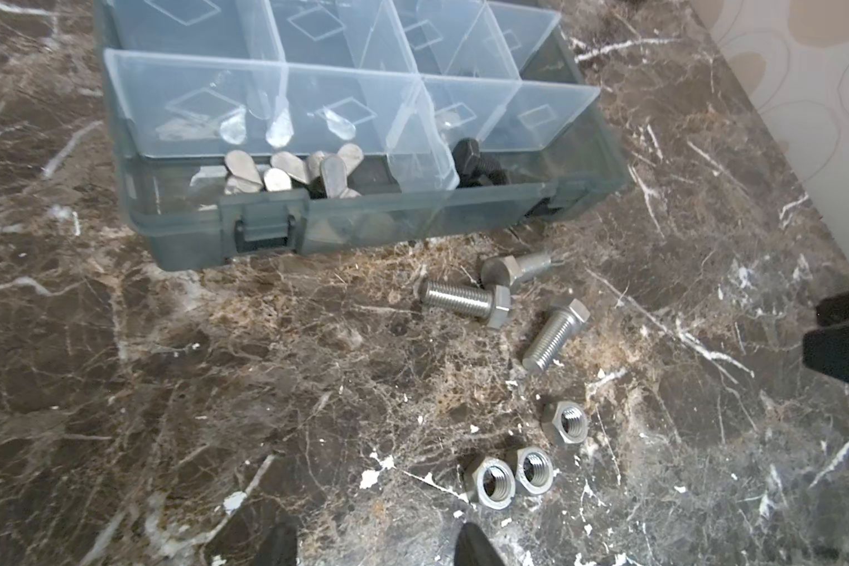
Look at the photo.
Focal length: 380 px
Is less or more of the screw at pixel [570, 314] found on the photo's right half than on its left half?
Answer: more
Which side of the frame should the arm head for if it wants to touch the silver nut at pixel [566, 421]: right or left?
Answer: right
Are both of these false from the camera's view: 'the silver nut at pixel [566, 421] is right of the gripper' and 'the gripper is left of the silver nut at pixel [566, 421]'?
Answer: no
